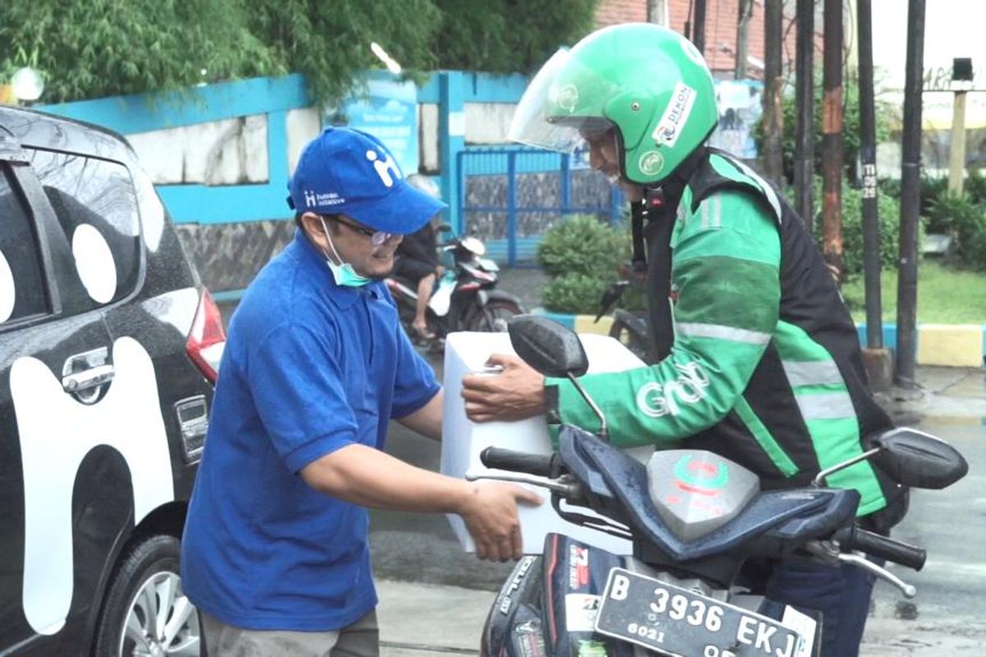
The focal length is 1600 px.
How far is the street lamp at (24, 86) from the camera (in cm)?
807.8
